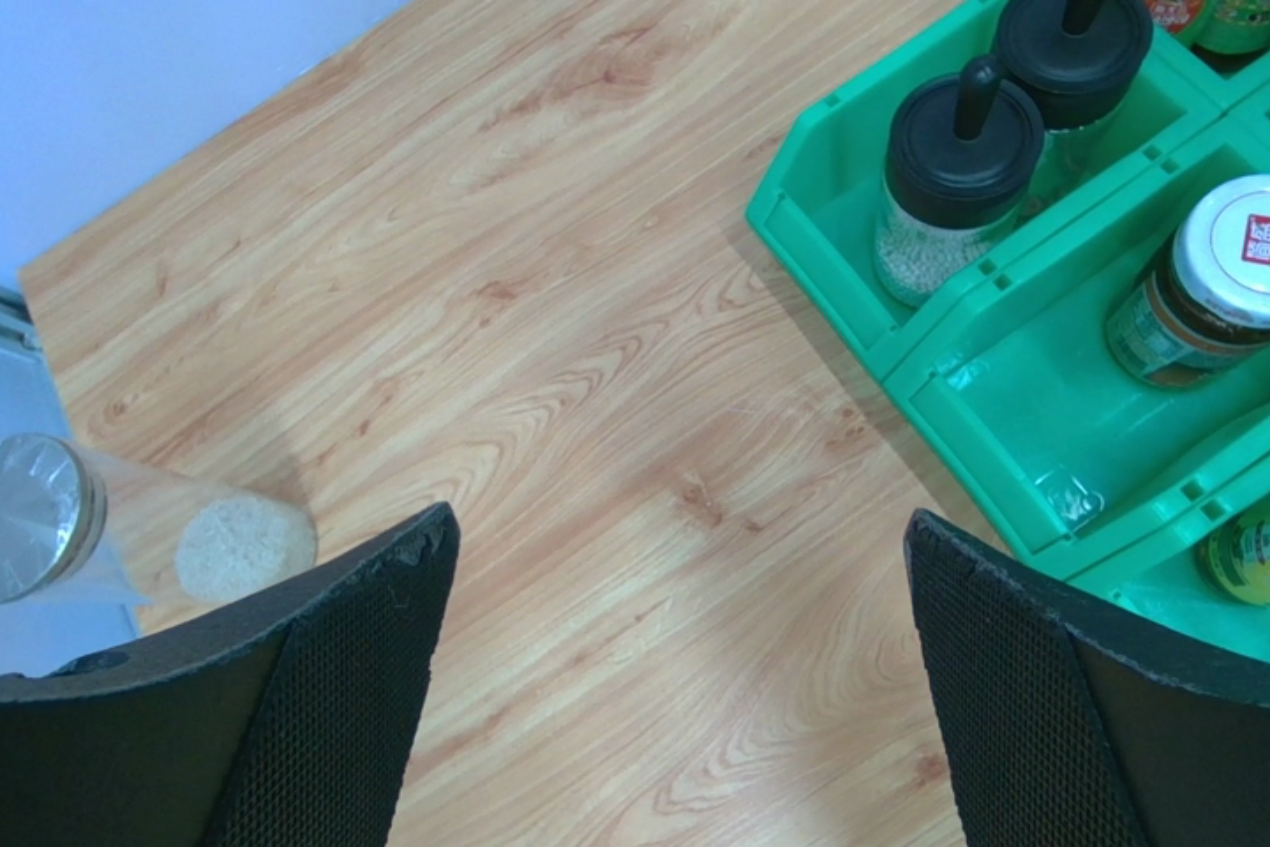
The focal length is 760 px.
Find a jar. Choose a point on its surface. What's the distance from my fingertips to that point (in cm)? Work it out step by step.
Where the fingertips would meet: pixel (679, 525), depth ≈ 14.9 cm
Jar: pixel (1253, 265), depth ≈ 29.0 cm
Forward = object depth - fingertip depth = 29.0 - 14.9 = 14.1 cm
Right of the fingertips ≈ 22.0 cm
Down from the fingertips ≈ -8.2 cm
Straight-line distance = √(forward² + right² + down²) = √(14.1² + 22.0² + (-8.2)²) = 27.4 cm
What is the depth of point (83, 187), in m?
0.519
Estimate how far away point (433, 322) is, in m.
0.465
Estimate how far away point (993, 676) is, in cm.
10.7
